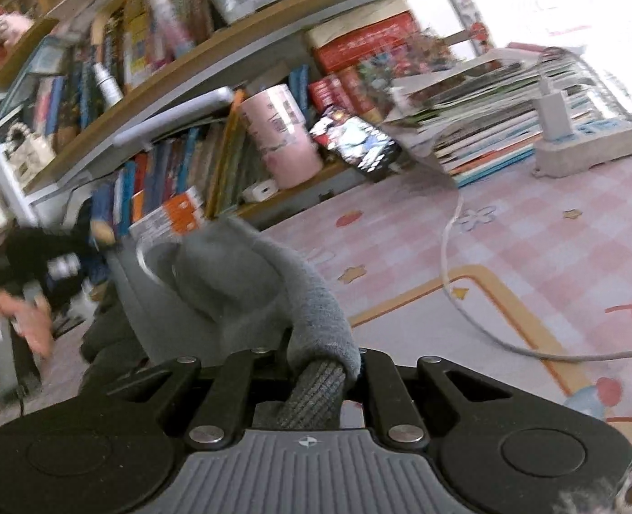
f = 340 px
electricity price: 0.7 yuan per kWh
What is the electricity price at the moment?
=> Electricity costs 0.7 yuan per kWh.
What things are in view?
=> I can see grey fabric, shelves of books, a pink cylindrical container, a phone, a stack of papers, a white cable and a power strip.
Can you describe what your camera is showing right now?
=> My gripper is holding a bunched grey piece of fabric over a pink checked surface, with shelves of books, a pink cylinder and a phone behind it.
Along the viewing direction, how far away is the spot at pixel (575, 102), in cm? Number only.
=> 26.9
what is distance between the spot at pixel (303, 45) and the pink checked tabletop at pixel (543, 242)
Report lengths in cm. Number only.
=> 60.8
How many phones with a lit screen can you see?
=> Just one.
